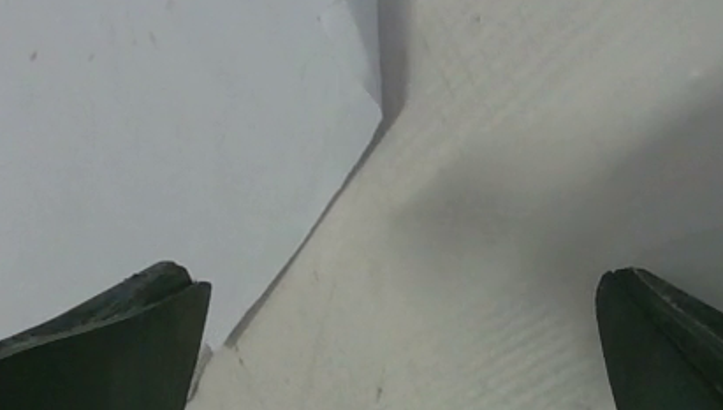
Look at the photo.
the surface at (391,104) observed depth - 18 centimetres
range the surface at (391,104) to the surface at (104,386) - 10 centimetres
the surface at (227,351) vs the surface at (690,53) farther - The surface at (227,351)
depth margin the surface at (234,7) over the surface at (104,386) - 11 centimetres
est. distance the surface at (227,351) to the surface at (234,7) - 10 centimetres
